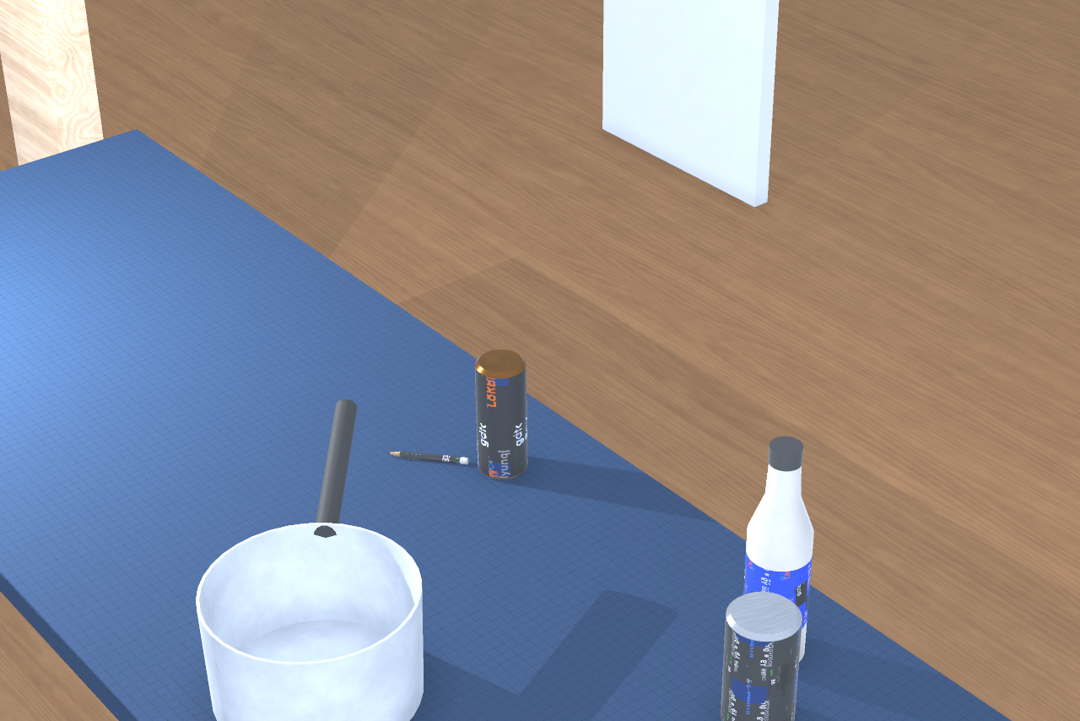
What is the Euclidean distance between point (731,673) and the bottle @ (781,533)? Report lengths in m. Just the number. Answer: 0.13
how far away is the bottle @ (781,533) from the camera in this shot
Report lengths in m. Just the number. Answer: 1.77
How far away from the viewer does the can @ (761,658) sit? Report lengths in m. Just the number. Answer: 1.71
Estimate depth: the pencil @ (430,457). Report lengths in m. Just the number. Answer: 2.13
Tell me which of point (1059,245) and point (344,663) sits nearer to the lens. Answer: point (344,663)
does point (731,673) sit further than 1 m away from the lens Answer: Yep
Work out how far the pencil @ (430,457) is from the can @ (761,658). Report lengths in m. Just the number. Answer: 0.54
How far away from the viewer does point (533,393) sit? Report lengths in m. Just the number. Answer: 3.74
